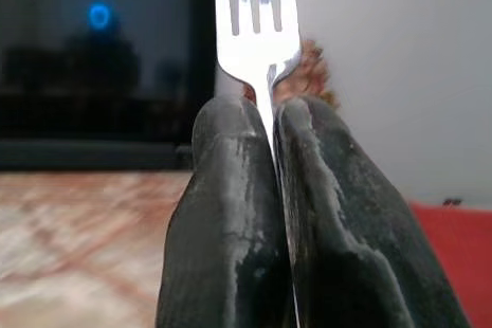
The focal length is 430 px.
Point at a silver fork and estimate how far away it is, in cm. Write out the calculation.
Position in the image: (260, 58)
Opposite edges: (217, 38), (299, 35)
Size in pixels = √((299 − 217)² + (38 − 35)²) = 82 px
Physical size ≈ 2.2 cm
Depth = focal length × physical size / size in pixels = 430 × 2.2 / 82 = 11.5 cm
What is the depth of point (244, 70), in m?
0.113
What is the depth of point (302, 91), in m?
1.476
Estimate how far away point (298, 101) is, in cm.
9.0
